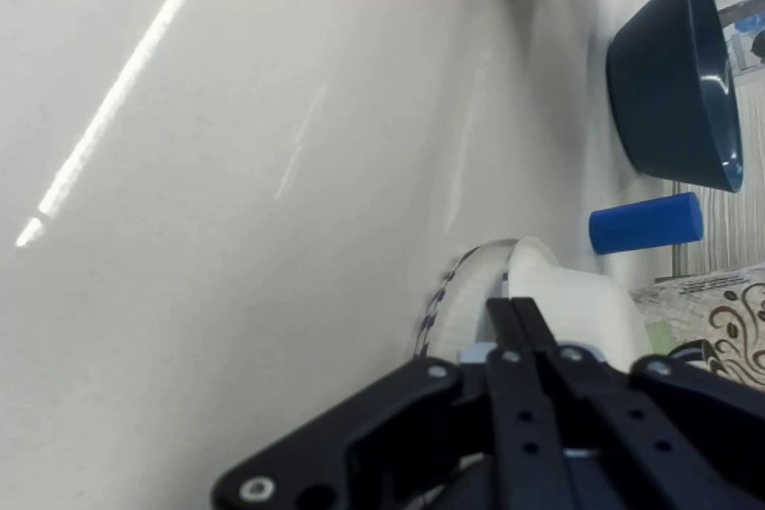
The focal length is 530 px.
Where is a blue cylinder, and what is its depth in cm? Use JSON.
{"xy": [660, 222], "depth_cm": 31.7}
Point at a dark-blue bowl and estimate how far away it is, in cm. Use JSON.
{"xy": [670, 77], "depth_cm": 37.0}
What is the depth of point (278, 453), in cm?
9.3
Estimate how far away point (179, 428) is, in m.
0.126
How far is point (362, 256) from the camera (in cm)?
18.0
